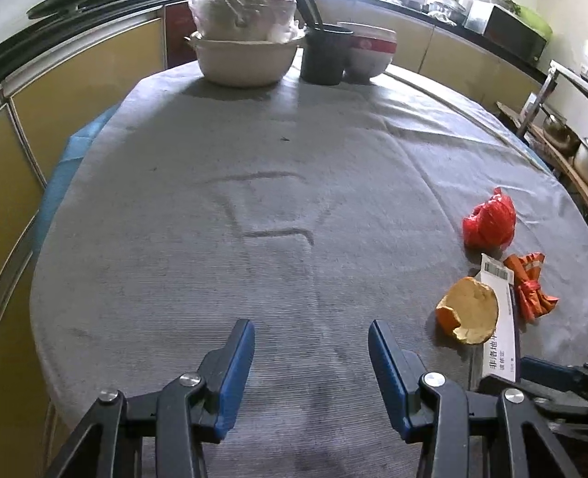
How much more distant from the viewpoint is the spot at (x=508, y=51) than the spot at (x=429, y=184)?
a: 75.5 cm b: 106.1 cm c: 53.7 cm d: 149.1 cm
a

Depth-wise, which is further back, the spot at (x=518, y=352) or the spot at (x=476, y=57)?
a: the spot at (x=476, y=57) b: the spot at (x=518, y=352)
a

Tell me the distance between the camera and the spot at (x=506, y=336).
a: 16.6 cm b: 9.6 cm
a

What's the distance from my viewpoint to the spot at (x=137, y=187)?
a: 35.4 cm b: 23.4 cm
b

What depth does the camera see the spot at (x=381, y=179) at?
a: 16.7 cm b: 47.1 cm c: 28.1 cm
c

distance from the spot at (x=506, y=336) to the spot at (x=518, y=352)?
1.9 cm.

